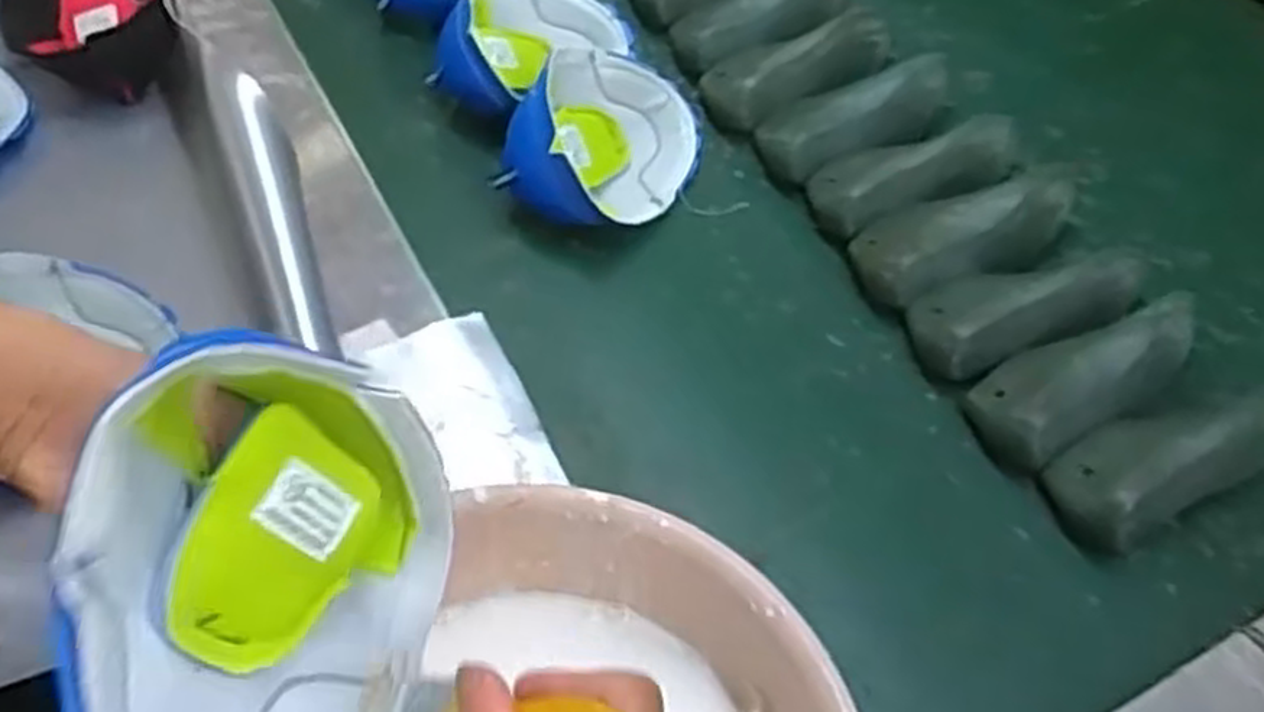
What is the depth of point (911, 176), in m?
0.80
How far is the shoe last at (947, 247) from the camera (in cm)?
79.9
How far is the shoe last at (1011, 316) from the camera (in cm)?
75.3
